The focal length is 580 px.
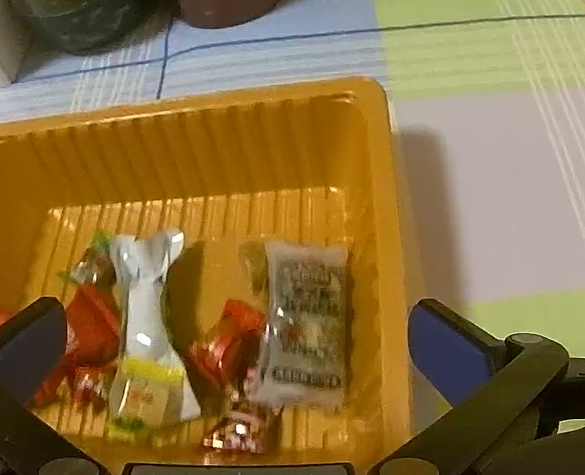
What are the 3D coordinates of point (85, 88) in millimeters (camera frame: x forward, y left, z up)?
(440, 169, 120)

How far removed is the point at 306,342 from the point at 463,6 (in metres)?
0.290

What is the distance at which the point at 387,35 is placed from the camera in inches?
16.06

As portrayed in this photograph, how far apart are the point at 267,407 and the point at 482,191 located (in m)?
0.175

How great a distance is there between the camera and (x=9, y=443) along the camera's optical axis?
0.062 meters

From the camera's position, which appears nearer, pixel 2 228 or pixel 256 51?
pixel 2 228

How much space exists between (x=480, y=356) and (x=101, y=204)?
0.322 meters

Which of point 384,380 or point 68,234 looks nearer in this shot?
point 384,380

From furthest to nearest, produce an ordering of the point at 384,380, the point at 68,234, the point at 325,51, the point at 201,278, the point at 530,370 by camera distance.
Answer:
1. the point at 325,51
2. the point at 68,234
3. the point at 201,278
4. the point at 384,380
5. the point at 530,370

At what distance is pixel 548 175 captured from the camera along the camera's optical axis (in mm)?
329

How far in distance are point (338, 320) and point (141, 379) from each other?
106 millimetres

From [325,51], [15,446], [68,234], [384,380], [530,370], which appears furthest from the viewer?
[325,51]

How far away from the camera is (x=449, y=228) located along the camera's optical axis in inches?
12.80

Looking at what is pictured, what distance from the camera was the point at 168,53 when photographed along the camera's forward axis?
0.444m

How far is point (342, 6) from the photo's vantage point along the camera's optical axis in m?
0.431

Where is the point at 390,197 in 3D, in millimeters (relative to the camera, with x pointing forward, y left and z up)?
(268, -46, 18)

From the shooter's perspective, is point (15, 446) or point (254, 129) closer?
point (15, 446)

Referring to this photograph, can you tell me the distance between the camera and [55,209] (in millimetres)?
382

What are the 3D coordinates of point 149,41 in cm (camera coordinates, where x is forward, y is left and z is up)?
(45.7, 12.0, 16.4)

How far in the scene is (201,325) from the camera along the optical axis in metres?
0.322

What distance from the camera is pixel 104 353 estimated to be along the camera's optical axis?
0.309 metres

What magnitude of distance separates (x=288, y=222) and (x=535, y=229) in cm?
14.6

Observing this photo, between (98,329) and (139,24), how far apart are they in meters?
0.277
